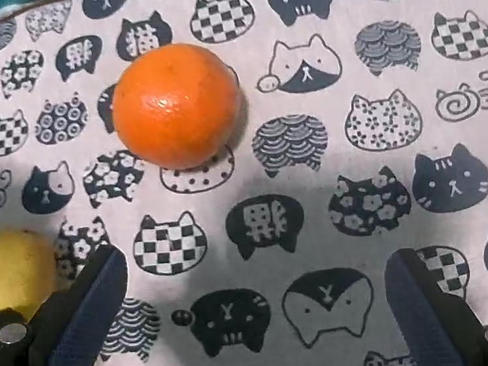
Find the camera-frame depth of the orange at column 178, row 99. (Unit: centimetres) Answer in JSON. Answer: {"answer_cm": 18.1}
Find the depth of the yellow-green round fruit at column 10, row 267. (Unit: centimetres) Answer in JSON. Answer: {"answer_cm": 15.7}
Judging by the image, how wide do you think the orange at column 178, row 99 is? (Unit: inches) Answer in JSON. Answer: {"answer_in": 2.4}
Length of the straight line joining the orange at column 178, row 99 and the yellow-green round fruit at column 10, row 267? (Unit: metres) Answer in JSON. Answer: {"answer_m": 0.113}
